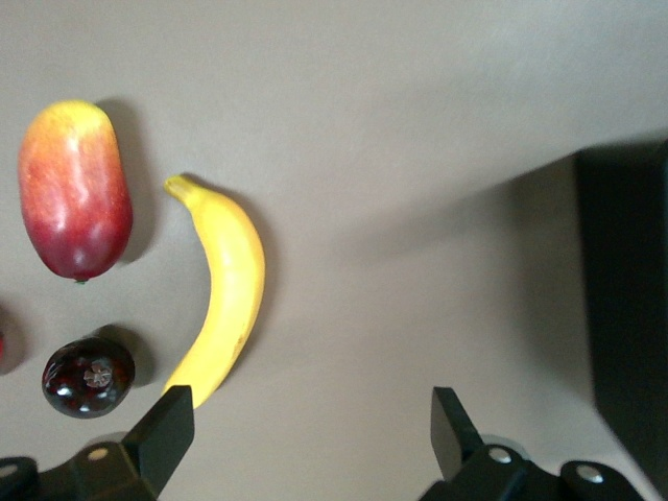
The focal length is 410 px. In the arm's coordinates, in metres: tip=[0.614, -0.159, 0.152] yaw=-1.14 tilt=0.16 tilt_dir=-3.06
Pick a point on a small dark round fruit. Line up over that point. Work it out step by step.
Small dark round fruit: at (89, 376)
Going straight down, the gripper lands at: (335, 287)
Gap right in the picture ≈ -0.180 m
Gap up in the picture ≈ -0.055 m
Picture right, in the arm's axes = (cos(yaw), sin(yaw)) = (cos(-1.14), sin(-1.14)) = (0.418, -0.909)
Picture up, in the arm's axes = (-sin(yaw), cos(yaw)) = (0.909, 0.418)
Move = gap right · picture right + gap up · picture up = -0.180 · (0.418, -0.909) + (-0.055) · (0.909, 0.418) = (-0.125, 0.141) m
New position = tip + move = (0.614, -0.159) + (-0.125, 0.141) = (0.489, -0.018) m
Length of the move = √((-0.125)² + 0.141²) = 0.188 m
Lined up before the move (within 0.02 m)? 0.188 ≥ 0.02, so no
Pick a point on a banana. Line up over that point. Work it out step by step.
Banana: at (224, 287)
Going straight down, the gripper lands at: (335, 287)
Gap right in the picture ≈ -0.075 m
Gap up in the picture ≈ 0.011 m
Picture right, in the arm's axes = (cos(yaw), sin(yaw)) = (cos(-1.14), sin(-1.14)) = (0.418, -0.909)
Picture up, in the arm's axes = (-sin(yaw), cos(yaw)) = (0.909, 0.418)
Move = gap right · picture right + gap up · picture up = -0.075 · (0.418, -0.909) + 0.011 · (0.909, 0.418) = (-0.021, 0.073) m
New position = tip + move = (0.614, -0.159) + (-0.021, 0.073) = (0.593, -0.086) m
Length of the move = √((-0.021)² + 0.073²) = 0.076 m
Lined up before the move (within 0.02 m)? 0.076 ≥ 0.02, so no
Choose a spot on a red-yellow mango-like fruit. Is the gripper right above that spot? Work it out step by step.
Red-yellow mango-like fruit: at (75, 188)
Going straight down, the gripper lands at: (335, 287)
Gap right in the picture ≈ -0.161 m
Gap up in the picture ≈ 0.083 m
Picture right, in the arm's axes = (cos(yaw), sin(yaw)) = (cos(-1.14), sin(-1.14)) = (0.418, -0.909)
Picture up, in the arm's axes = (-sin(yaw), cos(yaw)) = (0.909, 0.418)
Move = gap right · picture right + gap up · picture up = -0.161 · (0.418, -0.909) + 0.083 · (0.909, 0.418) = (0.008, 0.181) m
New position = tip + move = (0.614, -0.159) + (0.008, 0.181) = (0.622, 0.022) m
Length of the move = √(0.008² + 0.181²) = 0.181 m
Lined up (within 0.02 m)? 0.181 ≥ 0.02, so no
